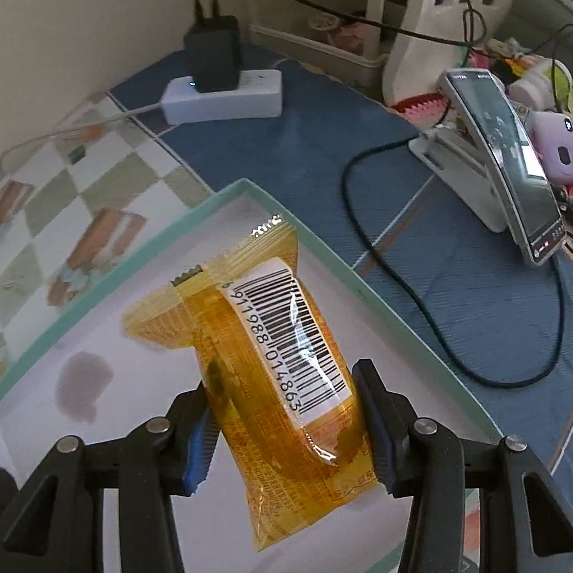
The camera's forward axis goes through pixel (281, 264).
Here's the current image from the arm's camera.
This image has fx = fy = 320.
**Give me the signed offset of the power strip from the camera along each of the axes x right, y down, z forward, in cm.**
(-2.7, -16.7, 25.2)

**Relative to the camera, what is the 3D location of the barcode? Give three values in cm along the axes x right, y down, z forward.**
(-0.4, 0.8, 9.1)

